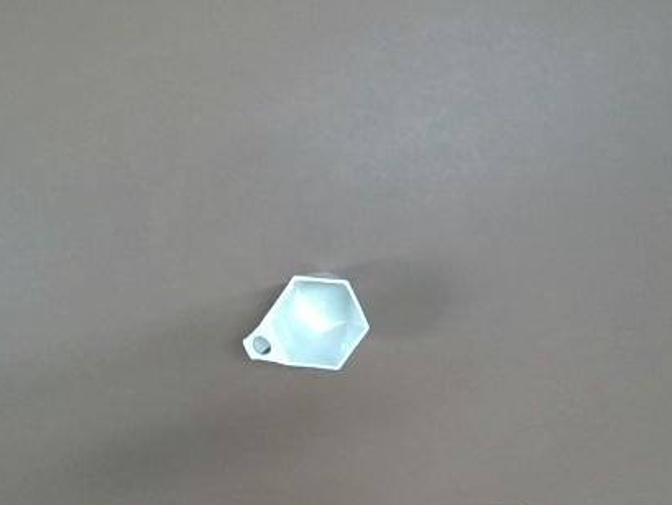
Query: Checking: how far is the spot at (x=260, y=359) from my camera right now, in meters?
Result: about 0.639 meters
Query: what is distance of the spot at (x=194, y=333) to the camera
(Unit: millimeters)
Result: about 640 millimeters
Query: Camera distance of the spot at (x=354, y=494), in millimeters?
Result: about 646 millimeters
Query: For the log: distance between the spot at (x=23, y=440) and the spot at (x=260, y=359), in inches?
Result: about 10.4 inches
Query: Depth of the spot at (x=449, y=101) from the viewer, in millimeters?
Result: about 610 millimeters
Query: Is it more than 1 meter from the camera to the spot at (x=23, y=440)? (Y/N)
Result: N
